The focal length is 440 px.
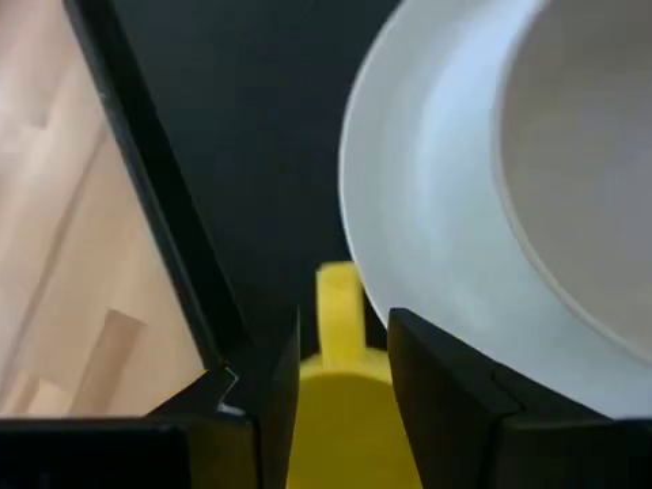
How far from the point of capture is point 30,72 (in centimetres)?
28.9

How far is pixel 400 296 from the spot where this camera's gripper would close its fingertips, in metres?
0.11

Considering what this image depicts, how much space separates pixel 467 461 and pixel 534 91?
0.642 feet

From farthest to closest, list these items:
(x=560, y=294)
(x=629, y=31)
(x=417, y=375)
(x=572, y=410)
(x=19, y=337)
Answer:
(x=19, y=337)
(x=629, y=31)
(x=560, y=294)
(x=417, y=375)
(x=572, y=410)

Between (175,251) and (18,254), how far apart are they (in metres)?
0.11

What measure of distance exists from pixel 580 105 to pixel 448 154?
69 mm

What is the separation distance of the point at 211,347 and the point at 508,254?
164mm

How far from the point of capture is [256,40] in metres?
0.28

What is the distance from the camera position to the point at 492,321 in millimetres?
220

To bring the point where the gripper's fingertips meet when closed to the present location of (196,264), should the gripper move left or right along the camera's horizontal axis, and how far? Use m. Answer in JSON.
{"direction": "left", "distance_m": 0.078}

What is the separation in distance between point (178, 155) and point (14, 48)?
153 millimetres

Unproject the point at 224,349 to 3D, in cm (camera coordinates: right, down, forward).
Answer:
(-5.5, 5.7, 23.5)

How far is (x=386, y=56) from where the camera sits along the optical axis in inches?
9.21

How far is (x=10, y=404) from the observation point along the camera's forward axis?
0.25 meters

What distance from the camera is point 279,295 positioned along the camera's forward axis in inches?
9.67

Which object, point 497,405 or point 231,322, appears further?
point 231,322

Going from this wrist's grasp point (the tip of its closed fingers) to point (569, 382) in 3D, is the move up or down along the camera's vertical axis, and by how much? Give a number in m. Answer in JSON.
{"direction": "down", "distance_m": 0.045}

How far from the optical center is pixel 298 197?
0.26m

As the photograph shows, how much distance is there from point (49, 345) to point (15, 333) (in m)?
0.03

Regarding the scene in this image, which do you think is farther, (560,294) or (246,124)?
(246,124)

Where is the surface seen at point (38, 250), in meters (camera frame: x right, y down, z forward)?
(-0.180, 0.004, 0.265)

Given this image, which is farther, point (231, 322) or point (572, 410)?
point (231, 322)

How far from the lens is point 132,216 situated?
0.861 feet

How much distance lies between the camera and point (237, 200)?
0.26 m

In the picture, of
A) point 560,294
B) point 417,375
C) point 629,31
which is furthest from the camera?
point 629,31

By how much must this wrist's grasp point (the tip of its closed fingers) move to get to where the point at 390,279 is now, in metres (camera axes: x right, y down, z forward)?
(0.026, -0.003, 0.106)

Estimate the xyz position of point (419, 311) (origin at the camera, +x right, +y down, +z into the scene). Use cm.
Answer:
(4.4, 3.2, 21.3)
